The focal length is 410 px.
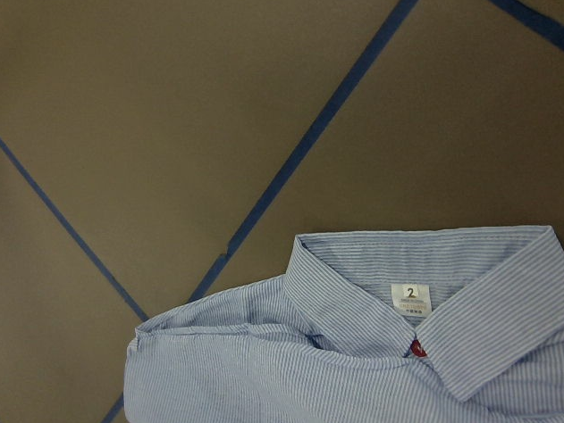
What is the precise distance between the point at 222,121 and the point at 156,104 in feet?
0.238

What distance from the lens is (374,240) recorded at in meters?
0.289

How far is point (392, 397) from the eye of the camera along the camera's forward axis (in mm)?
286

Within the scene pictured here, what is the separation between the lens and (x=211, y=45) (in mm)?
331

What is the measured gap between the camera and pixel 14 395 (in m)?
0.581

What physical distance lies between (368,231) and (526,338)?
4.54 inches

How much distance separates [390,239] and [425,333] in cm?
6.7

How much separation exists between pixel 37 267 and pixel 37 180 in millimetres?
108

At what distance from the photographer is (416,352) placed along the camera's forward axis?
0.286 m

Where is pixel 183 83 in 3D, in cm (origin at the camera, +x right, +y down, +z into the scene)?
(-8.3, -10.9, 35.0)

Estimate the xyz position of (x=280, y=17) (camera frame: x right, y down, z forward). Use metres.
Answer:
(-0.001, -0.141, 0.300)

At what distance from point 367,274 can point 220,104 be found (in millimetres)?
177

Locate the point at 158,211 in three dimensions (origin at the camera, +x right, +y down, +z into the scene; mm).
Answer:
(-115, 0, 385)

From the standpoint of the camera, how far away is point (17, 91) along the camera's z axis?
46.3 centimetres

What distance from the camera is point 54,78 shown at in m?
0.430

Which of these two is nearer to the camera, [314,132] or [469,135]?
[469,135]

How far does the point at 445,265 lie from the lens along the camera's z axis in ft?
0.885

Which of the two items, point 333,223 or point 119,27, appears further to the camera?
point 119,27

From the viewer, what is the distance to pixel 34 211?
1.586 feet

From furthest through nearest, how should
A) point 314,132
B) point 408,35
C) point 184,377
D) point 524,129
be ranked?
point 184,377 > point 314,132 > point 408,35 > point 524,129

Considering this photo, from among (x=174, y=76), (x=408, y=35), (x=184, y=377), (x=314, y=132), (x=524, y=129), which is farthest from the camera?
(x=184, y=377)

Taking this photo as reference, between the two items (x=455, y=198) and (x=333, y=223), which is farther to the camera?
(x=333, y=223)

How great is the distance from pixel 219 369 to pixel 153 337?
8.1cm
